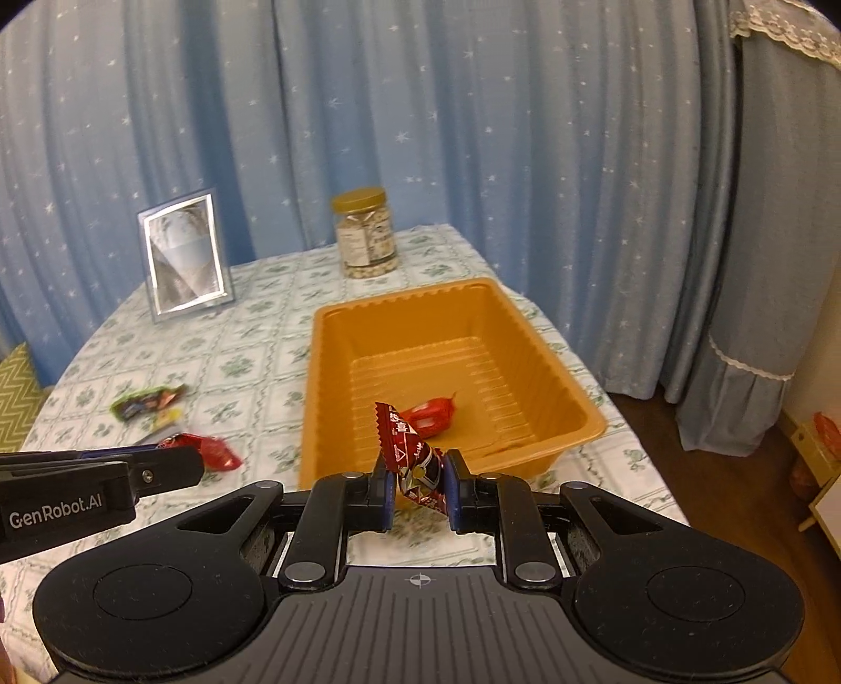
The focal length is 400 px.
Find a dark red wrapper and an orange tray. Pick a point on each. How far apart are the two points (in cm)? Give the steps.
Dark red wrapper: at (416, 461), depth ≈ 12.6 cm
Orange tray: at (407, 348), depth ≈ 47.1 cm
Difference across the image ≈ 5.3 cm
Depth difference = 47.1 − 12.6 = 34.5 cm
Straight-line distance = √(difference across the image² + depth difference²) = √(5.3² + 34.5²) = 34.9 cm
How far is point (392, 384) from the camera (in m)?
0.425
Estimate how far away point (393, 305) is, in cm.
45.2
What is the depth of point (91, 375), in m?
0.514
